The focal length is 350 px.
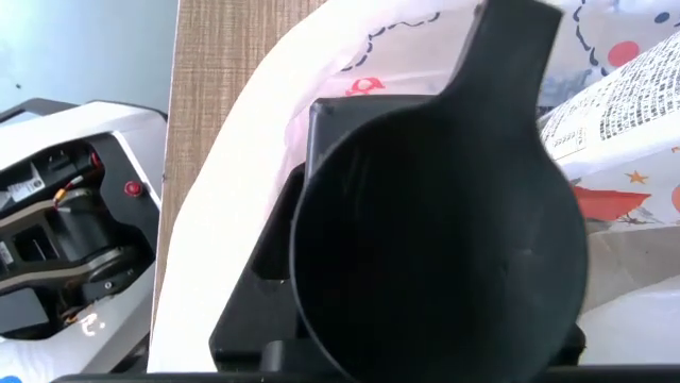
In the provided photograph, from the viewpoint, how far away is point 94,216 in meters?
0.68

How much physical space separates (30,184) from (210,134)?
707 millimetres

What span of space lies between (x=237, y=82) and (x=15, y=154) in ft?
2.29

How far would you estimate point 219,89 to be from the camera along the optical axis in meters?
0.21

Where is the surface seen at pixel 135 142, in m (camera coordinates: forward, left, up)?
(0.682, 0.407, 0.092)

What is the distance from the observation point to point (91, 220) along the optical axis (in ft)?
2.22

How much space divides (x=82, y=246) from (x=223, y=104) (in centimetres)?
64.9

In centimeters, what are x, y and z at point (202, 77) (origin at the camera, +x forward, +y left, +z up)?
(21.0, 8.4, 6.8)

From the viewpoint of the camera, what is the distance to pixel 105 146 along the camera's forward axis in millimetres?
685

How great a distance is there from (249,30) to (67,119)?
0.66 meters

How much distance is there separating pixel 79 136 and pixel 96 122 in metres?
0.04

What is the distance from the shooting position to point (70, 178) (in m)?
0.69

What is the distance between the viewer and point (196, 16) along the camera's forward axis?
218 mm

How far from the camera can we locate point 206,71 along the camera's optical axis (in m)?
0.21

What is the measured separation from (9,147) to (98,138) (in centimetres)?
15.1

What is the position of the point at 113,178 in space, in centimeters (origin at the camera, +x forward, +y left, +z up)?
(68.0, 45.1, 2.1)

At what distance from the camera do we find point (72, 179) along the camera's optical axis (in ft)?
2.25

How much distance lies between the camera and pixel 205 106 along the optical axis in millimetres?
206
